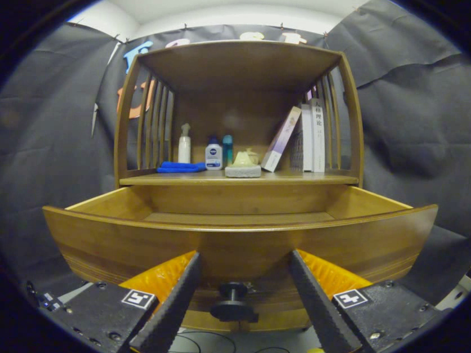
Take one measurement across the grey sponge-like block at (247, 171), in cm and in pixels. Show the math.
True size ≈ 7.2 cm
Edge pixels: (225, 172), (261, 171)
Size in the image = sqrt((261 - 225)^2 + (172 - 171)^2) = 36 px
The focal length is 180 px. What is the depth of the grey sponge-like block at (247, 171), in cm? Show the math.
Distance = focal length * true size / size in the image = 180 * 7.2 / 36 = 36.0 cm
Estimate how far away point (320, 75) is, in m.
0.456
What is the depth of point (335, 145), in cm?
47.2
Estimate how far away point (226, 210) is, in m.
0.420
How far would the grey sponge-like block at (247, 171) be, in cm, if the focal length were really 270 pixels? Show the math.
Distance = focal length * true size / size in the image = 270 * 7.2 / 36 = 54.0 cm
